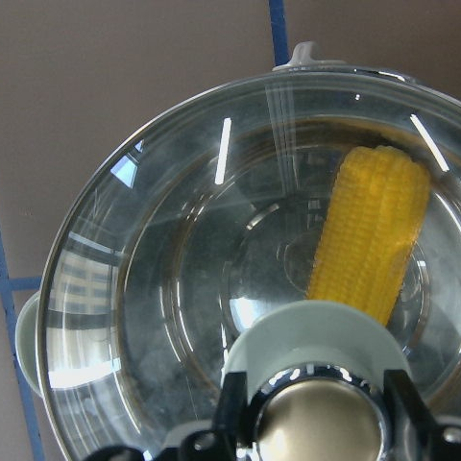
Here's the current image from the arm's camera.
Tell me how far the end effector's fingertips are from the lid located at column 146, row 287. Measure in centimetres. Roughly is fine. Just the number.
12
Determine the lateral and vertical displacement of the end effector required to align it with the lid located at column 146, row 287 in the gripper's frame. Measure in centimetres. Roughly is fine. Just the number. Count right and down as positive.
-8, -2
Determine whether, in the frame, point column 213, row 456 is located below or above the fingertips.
below
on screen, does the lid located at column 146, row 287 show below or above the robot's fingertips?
above
